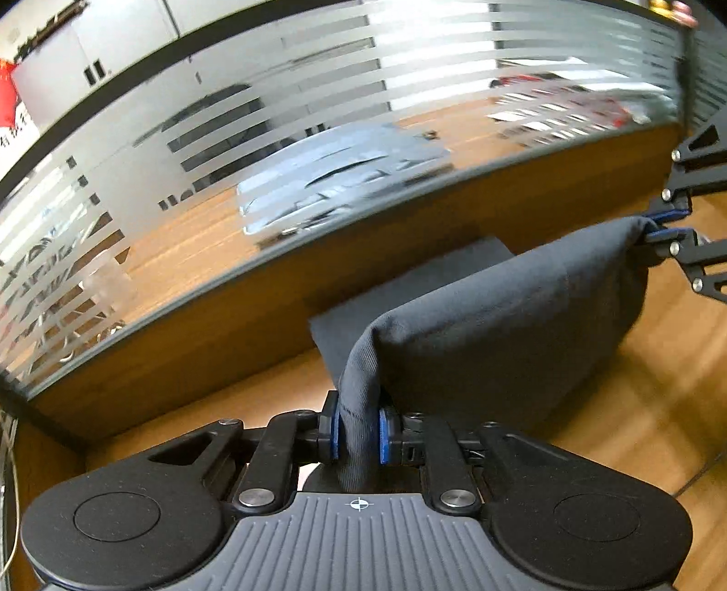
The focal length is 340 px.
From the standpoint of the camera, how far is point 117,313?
0.299 m

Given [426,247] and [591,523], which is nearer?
[591,523]

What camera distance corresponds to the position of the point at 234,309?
1.048 feet

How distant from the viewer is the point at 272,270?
310 millimetres

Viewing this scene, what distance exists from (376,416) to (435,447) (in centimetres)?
3.4

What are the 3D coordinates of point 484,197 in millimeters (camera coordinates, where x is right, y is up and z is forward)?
(127, 104, 337)

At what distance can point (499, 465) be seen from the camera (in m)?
0.069

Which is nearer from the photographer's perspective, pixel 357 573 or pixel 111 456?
pixel 357 573

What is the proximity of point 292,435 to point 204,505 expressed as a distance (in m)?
0.038

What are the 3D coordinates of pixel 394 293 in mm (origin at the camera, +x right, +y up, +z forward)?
(32, 2, 352)

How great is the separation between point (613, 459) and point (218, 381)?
1.344 feet

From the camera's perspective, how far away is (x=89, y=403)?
322 mm

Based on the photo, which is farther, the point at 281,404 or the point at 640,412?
the point at 281,404

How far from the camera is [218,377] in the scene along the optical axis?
0.361 m

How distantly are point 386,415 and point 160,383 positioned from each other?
348 mm

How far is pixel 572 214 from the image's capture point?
0.389m

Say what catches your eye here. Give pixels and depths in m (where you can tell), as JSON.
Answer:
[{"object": "dark grey garment", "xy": [491, 327]}, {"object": "wooden table", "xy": [646, 409], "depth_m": 0.215}, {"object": "striped frosted glass partition", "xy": [272, 148]}]

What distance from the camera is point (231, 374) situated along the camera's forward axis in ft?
1.185
